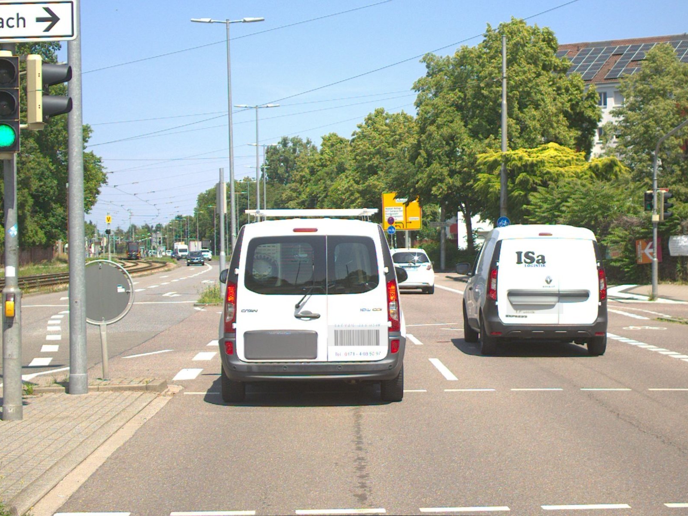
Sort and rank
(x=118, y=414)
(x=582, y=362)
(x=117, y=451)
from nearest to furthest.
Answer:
(x=117, y=451) → (x=118, y=414) → (x=582, y=362)

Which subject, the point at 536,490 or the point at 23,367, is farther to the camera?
the point at 23,367

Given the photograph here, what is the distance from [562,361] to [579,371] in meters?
1.36

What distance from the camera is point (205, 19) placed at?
1831 inches

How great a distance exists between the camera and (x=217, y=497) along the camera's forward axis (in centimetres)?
883

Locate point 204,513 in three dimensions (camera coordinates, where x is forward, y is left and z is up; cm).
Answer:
(839, 79, -144)

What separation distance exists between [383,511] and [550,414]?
4.87m

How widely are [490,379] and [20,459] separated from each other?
23.5 feet

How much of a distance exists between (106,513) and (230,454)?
226 centimetres

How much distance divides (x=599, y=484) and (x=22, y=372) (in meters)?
10.9

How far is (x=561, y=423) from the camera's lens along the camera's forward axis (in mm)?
12403

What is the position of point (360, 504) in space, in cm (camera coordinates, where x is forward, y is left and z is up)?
(876, -10, -145)

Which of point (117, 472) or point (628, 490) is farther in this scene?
point (117, 472)

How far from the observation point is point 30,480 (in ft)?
31.1

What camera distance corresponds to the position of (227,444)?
37.1 feet

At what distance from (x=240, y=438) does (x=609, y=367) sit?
7.59m

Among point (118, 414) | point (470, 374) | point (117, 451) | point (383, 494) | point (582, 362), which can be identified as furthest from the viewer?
point (582, 362)

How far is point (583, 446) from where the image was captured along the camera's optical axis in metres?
11.0

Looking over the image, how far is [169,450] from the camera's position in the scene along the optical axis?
10.9 metres

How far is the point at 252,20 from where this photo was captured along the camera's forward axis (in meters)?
46.7

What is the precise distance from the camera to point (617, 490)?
906 centimetres

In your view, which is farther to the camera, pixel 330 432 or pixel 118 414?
pixel 118 414

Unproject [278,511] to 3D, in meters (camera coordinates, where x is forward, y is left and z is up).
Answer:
(8.40, 0.37, -1.44)
